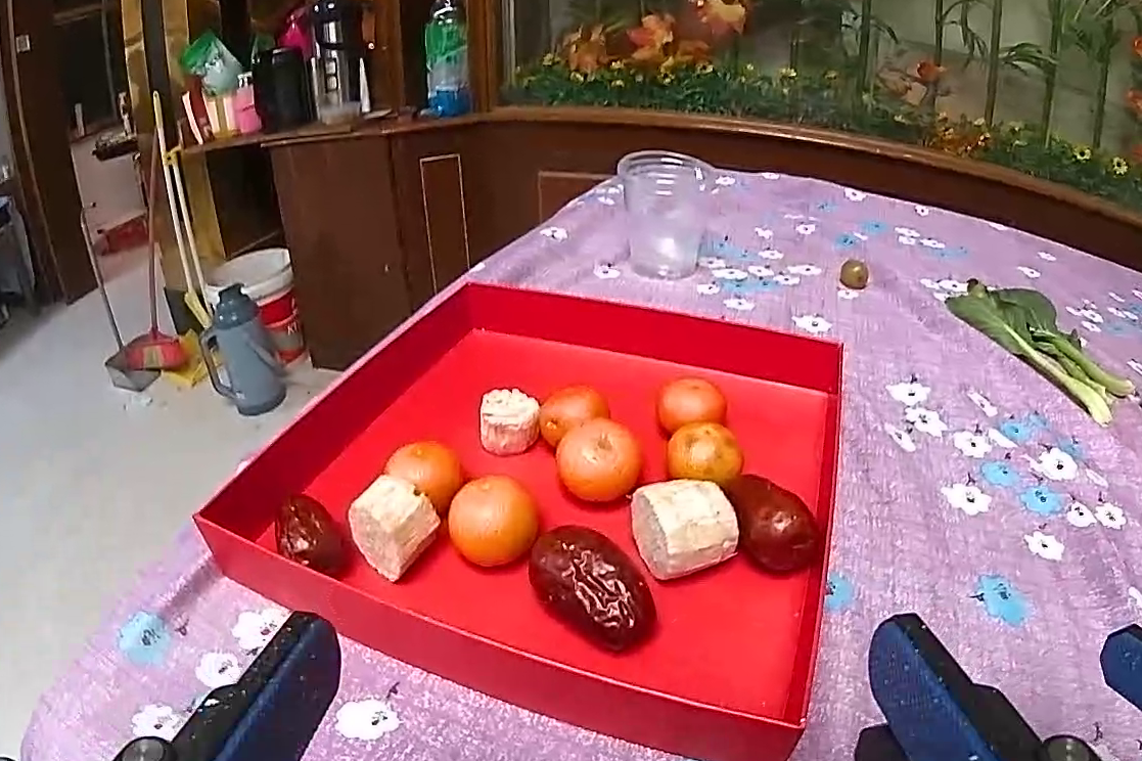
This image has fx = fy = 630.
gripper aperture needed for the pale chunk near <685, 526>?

approx. 4 centimeters

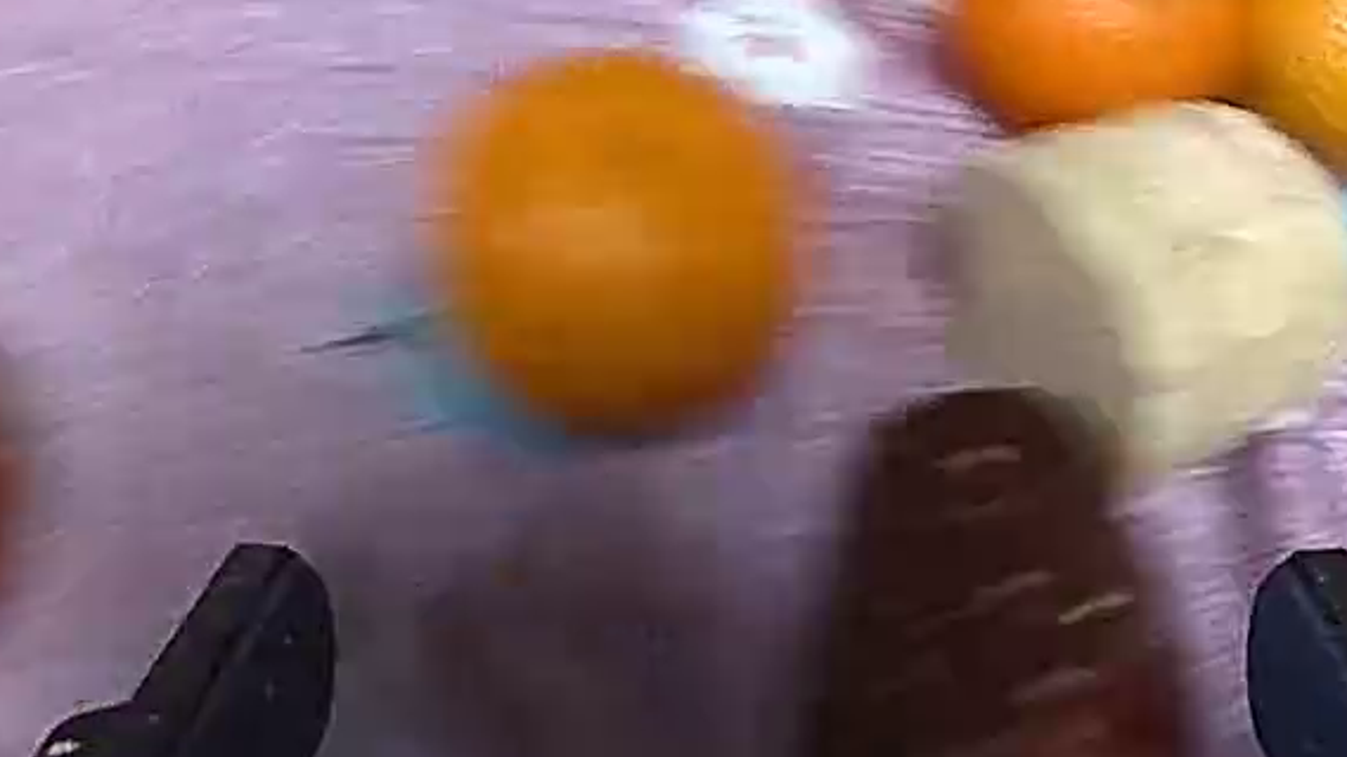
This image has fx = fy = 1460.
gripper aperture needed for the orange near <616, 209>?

approx. 3 centimeters

